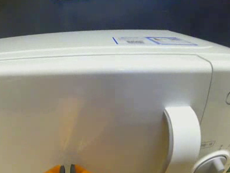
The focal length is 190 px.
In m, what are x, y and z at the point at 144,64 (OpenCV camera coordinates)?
(0.018, -0.015, 0.113)

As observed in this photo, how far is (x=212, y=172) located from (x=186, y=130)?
9.1 centimetres

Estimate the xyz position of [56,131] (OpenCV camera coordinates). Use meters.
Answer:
(-0.040, 0.036, 0.126)

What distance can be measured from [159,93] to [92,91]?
0.042m

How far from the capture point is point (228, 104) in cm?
12.6

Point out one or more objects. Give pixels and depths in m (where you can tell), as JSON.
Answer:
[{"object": "rectangular sticker", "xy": [155, 41]}, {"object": "white microwave", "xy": [68, 119], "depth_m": 0.123}, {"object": "round control knob", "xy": [210, 166], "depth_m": 0.153}]

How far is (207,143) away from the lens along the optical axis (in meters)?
0.143

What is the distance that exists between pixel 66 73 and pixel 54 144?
65 millimetres

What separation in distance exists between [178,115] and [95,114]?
53 mm

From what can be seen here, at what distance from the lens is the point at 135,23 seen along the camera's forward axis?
483mm

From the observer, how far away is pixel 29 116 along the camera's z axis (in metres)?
0.120

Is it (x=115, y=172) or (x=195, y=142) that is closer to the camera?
(x=195, y=142)

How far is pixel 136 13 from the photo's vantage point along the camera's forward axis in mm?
473

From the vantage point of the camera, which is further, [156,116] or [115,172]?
[115,172]

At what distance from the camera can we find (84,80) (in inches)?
4.40

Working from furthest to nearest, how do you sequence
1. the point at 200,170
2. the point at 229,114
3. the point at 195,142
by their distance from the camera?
the point at 200,170
the point at 229,114
the point at 195,142

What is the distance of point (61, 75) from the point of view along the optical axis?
0.360 feet

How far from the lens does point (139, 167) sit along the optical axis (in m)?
0.147
